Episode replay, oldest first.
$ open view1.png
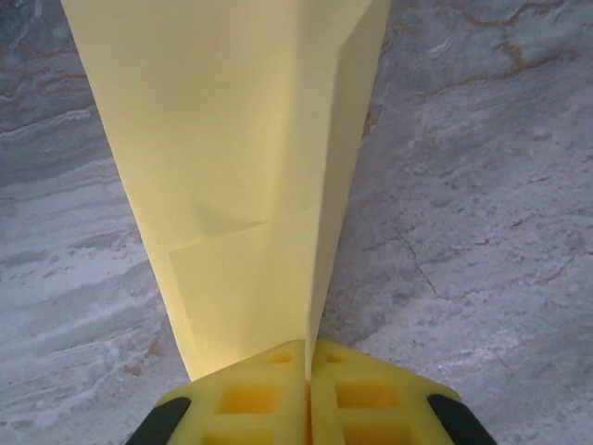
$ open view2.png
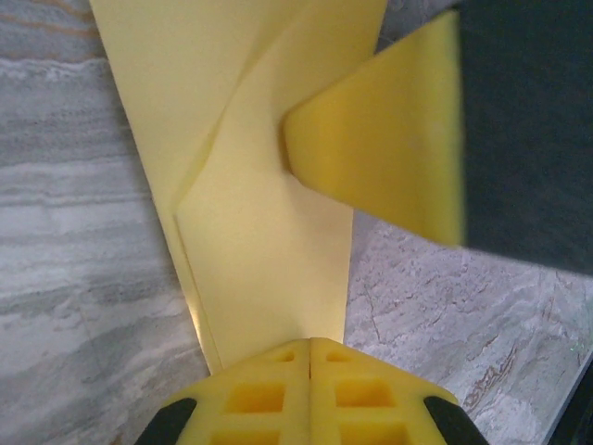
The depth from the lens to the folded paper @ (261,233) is 3.2 inches.
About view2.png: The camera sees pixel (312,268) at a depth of 3.6 inches.
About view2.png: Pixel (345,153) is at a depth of 2.6 inches.
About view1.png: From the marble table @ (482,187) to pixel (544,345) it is 1.8 inches.
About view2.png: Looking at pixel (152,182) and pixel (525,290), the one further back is pixel (525,290).
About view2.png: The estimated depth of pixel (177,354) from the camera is 2.9 inches.
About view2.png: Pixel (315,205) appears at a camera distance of 3.5 inches.
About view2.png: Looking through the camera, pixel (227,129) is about 2.9 inches away.
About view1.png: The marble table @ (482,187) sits 3.9 inches from the camera.
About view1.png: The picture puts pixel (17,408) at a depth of 3.7 inches.
